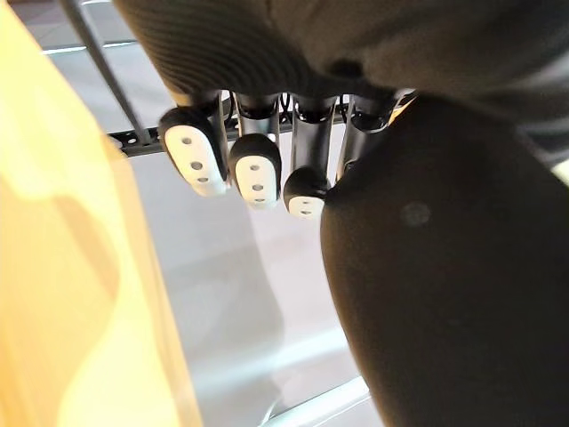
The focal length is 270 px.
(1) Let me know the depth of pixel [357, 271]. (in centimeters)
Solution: 7.7 centimeters, roughly.
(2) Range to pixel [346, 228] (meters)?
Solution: Its depth is about 0.081 meters.
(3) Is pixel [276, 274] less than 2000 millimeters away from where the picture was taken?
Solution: yes
